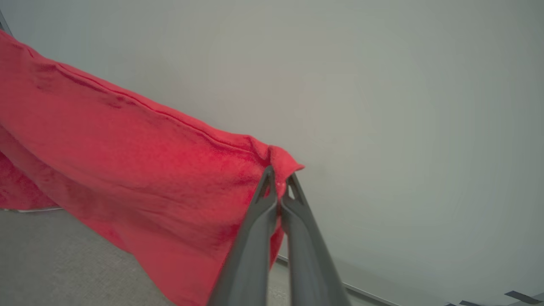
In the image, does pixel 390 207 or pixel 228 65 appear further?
pixel 390 207

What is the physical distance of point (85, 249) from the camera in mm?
233

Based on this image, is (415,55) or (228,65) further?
(228,65)

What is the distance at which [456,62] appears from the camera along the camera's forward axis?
0.22 m

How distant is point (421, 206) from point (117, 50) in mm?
536

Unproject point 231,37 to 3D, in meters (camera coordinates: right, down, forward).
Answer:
(-0.050, -0.145, 0.260)

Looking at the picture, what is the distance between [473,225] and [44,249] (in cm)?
56.6

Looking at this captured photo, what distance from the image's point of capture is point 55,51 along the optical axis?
0.37m

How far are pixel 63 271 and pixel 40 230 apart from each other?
0.237ft

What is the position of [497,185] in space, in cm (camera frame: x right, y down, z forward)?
(29.2, 4.2, 25.9)

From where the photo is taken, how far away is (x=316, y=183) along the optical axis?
0.35m

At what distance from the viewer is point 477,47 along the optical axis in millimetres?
213

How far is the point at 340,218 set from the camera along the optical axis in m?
0.38

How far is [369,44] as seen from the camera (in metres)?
0.23

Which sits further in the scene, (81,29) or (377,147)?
(81,29)

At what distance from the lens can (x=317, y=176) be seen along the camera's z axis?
13.60 inches

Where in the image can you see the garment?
(148, 170)

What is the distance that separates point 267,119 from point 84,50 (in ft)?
1.14
